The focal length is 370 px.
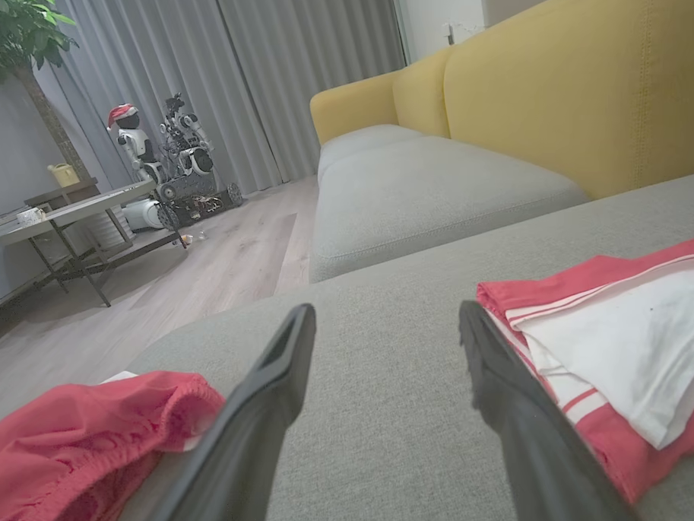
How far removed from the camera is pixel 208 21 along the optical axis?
3.30 m

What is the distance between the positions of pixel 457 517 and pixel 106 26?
426.5 cm

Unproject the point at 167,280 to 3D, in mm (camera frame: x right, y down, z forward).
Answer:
(-911, 104, 1987)

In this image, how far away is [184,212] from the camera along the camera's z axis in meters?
3.17

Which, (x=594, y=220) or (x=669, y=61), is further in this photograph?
(x=669, y=61)

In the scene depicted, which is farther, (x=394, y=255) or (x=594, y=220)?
(x=394, y=255)

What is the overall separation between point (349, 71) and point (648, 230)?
139.96 inches

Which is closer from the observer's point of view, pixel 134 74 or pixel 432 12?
pixel 432 12

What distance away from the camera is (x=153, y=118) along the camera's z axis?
3.55m

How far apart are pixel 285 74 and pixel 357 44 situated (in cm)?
69.6

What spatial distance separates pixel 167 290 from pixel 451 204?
1.55 meters

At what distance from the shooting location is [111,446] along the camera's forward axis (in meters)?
0.25

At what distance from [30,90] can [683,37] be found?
3.70m

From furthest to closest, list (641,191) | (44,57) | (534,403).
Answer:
(44,57)
(641,191)
(534,403)

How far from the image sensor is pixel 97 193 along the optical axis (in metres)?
2.96

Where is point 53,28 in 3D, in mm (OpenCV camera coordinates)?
(-2009, -1592, 2720)

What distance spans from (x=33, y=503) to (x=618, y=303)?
389 millimetres

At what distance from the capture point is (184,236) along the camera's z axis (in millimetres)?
2601

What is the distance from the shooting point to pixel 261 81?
3478mm

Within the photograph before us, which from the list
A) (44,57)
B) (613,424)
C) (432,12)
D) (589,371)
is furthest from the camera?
(44,57)

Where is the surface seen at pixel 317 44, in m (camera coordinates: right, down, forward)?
(-0.254, -1.896, 3.388)

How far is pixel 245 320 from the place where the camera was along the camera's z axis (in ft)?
1.54

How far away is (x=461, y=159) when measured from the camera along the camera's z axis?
38.83 inches
